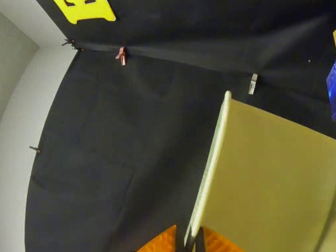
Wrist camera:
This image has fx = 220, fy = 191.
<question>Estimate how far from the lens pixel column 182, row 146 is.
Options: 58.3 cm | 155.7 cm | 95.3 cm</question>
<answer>95.3 cm</answer>
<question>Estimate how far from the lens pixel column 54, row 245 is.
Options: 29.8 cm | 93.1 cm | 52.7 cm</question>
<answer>93.1 cm</answer>
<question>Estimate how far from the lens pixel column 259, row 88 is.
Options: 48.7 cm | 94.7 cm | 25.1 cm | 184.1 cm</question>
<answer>94.7 cm</answer>
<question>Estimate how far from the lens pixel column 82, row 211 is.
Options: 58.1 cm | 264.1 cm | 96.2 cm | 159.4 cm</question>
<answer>96.2 cm</answer>
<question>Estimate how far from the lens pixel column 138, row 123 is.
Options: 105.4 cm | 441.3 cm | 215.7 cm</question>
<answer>105.4 cm</answer>
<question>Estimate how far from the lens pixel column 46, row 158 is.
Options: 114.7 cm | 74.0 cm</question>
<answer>114.7 cm</answer>
